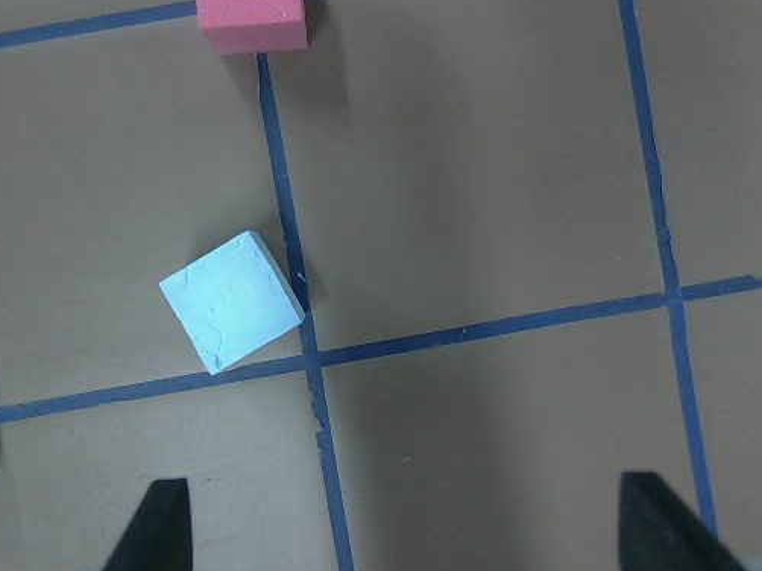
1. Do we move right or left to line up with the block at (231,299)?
left
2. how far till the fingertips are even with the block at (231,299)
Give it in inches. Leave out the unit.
9.4
